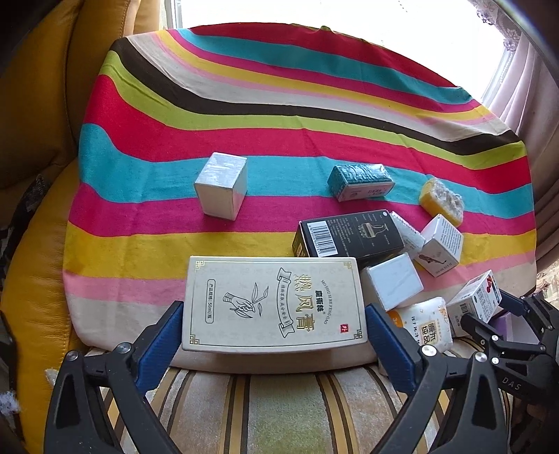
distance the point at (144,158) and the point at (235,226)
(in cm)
15.9 centimetres
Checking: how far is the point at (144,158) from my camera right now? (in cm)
21.8 centimetres
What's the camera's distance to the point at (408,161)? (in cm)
27.4 centimetres
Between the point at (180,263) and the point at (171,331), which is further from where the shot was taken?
the point at (180,263)
